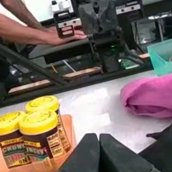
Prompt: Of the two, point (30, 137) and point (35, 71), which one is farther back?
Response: point (35, 71)

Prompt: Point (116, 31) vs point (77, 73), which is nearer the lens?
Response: point (116, 31)

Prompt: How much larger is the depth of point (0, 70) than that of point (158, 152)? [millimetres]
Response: 517

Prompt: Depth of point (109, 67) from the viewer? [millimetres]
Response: 762

